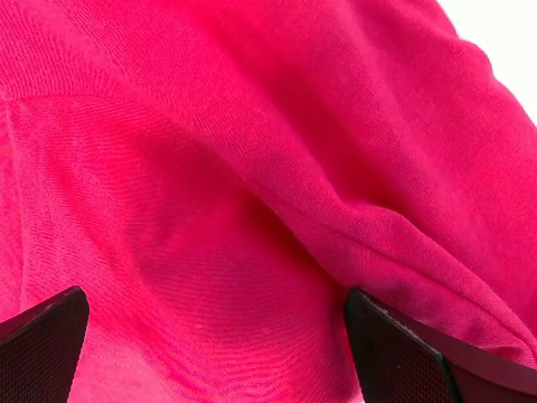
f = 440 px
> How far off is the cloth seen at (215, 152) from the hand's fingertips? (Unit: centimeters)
about 4.8 centimeters
